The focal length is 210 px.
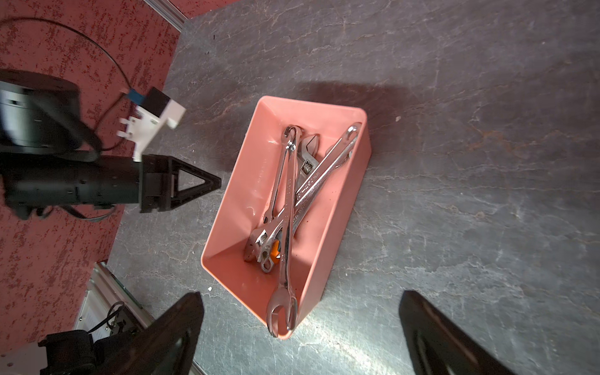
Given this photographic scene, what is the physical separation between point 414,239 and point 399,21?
0.289 m

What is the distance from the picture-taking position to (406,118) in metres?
0.279

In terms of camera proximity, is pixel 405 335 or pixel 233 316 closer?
pixel 405 335

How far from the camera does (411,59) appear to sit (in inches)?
11.43

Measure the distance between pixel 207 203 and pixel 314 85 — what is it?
29.7 centimetres

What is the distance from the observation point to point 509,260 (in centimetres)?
20.8

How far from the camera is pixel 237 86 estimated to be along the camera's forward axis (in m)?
0.462

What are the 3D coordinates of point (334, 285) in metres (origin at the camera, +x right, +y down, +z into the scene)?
(0.045, 0.120, 0.284)

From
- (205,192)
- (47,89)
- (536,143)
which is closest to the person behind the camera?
(47,89)

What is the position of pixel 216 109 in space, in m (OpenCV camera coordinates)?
(-0.191, -0.166, 0.483)

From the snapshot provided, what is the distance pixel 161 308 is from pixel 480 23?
0.683 m

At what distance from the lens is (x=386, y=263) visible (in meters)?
0.259

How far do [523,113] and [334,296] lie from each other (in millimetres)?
283

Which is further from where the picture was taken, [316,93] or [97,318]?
[97,318]

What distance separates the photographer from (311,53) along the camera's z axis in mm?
378

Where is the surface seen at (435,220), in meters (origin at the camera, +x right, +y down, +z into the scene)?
(0.153, 0.034, 0.243)

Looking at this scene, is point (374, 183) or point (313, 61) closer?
point (374, 183)

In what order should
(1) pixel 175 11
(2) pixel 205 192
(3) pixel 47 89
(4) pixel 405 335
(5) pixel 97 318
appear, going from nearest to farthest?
1. (4) pixel 405 335
2. (3) pixel 47 89
3. (2) pixel 205 192
4. (5) pixel 97 318
5. (1) pixel 175 11

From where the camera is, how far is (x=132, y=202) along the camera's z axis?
27.0cm

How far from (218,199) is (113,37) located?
54.1cm

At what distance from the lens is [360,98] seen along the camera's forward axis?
31.6 cm

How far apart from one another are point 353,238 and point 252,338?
0.214m

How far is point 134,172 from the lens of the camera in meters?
0.262
